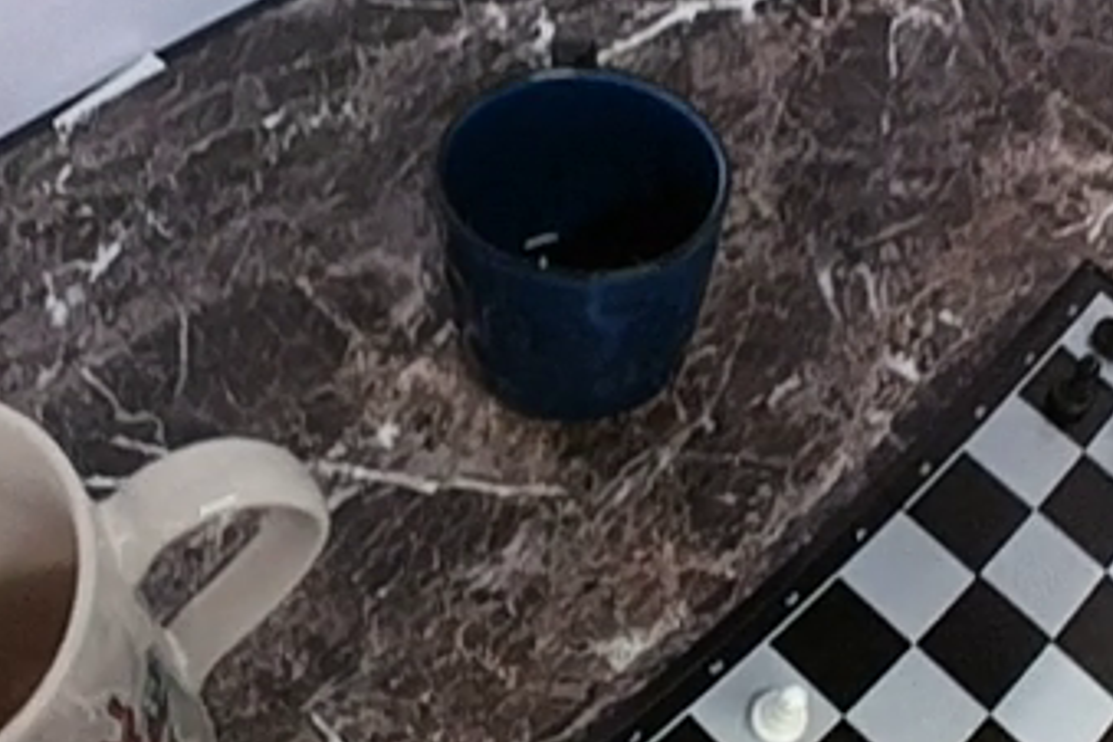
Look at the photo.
For my lab report, what is the width of the dark blue mug at (579,175)?
Options: 122 millimetres | 193 millimetres | 78 millimetres
78 millimetres
Is the board at (1003,628) or the dark blue mug at (579,175) the nearer one?
Options: the dark blue mug | the board
the board
The board at (1003,628) is how far from the dark blue mug at (579,175)?
Options: 204 millimetres | 410 millimetres
204 millimetres
